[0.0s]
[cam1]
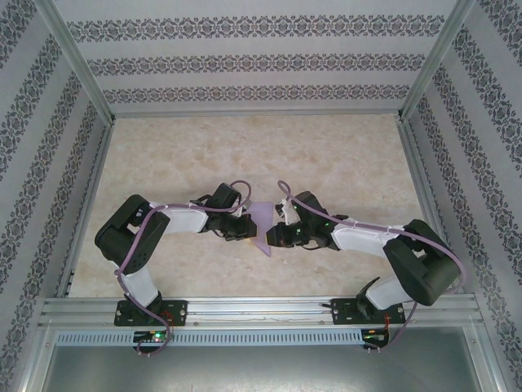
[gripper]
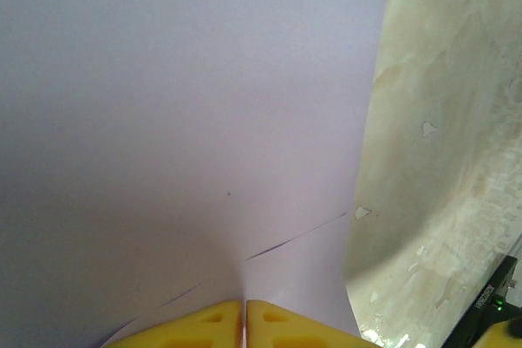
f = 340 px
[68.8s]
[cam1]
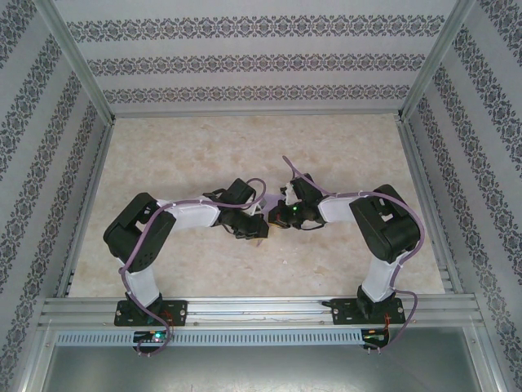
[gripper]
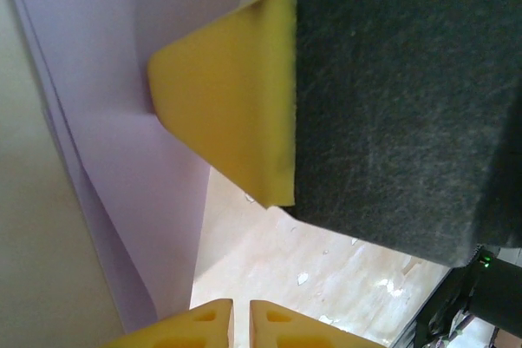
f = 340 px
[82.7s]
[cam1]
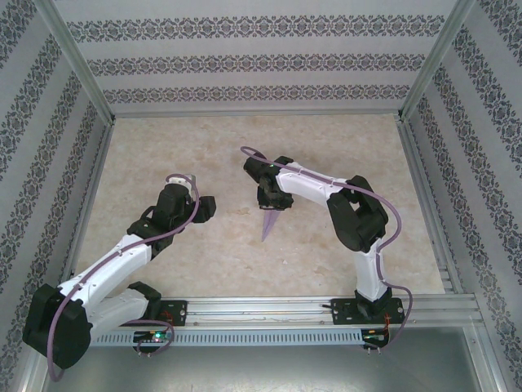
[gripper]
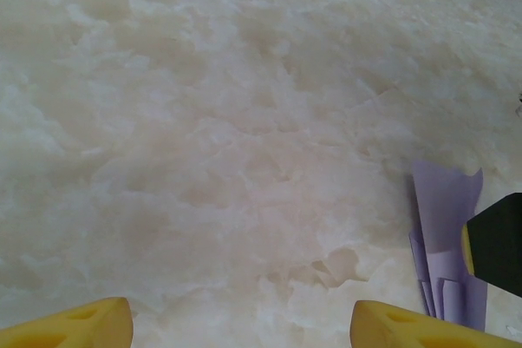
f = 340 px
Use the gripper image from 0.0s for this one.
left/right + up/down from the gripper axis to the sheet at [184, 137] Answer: Left by 1.1cm and up by 5.2cm
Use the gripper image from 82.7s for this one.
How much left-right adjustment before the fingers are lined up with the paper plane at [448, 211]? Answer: Right by 17.7cm
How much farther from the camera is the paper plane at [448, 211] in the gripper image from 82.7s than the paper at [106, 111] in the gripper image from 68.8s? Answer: 21.8cm
